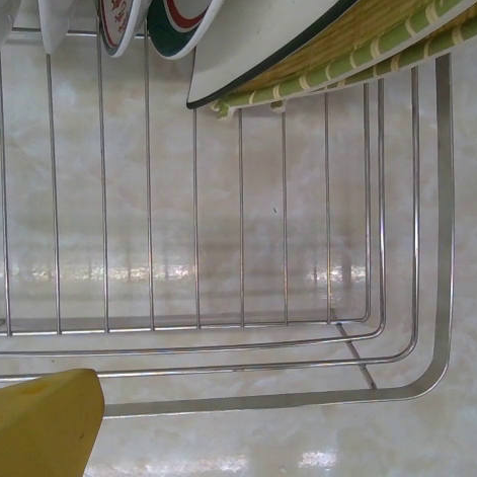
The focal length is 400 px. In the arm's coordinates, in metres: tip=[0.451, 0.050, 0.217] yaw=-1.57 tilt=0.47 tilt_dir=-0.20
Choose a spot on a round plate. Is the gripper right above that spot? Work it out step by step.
Round plate: at (57, 30)
Where the gripper would land: (267, 288)
Error right in the picture: about -0.105 m
Error up in the picture: about 0.138 m
Picture right, in the arm's axes = (cos(yaw), sin(yaw)) = (cos(-1.57), sin(-1.57)) = (0.001, -1.000)
Picture up, in the arm's axes = (-sin(yaw), cos(yaw)) = (1.000, 0.001)
Move = error right * picture right + error up * picture up = -0.105 * (0.001, -1.000) + 0.138 * (1.000, 0.001) = (0.138, 0.105) m
Target = tip + move = (0.451, 0.050) + (0.138, 0.105) = (0.589, 0.155) m
Length of the move = sqrt(0.138^2 + 0.105^2) = 0.173 m
Lined up (within 0.02 m)? 0.173 >= 0.02, so no
